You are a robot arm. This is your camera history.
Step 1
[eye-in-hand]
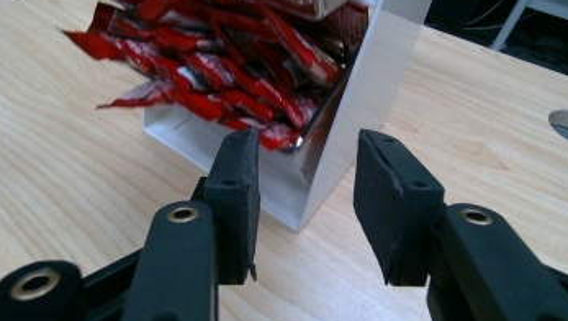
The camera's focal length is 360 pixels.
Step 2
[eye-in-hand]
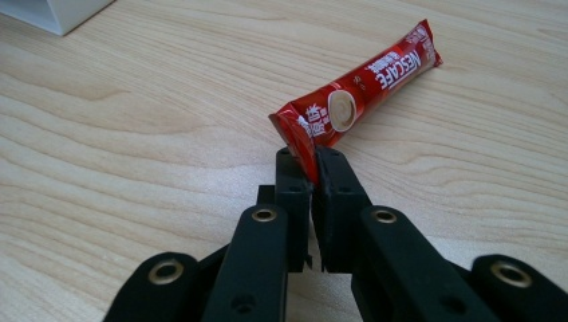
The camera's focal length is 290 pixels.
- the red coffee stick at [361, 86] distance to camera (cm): 10.9
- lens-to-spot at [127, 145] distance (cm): 13.4
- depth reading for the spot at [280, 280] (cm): 5.2
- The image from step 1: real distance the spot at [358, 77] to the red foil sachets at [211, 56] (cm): 6.5
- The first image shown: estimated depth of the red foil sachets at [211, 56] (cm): 15.4
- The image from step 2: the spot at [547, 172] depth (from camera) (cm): 13.1
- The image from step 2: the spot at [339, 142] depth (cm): 13.7
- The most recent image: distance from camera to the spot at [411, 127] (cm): 14.3
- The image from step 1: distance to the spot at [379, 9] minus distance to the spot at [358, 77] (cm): -2.2
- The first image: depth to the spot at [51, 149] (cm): 23.9
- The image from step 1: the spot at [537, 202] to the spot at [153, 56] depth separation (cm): 8.6
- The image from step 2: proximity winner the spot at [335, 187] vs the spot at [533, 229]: spot at [335, 187]
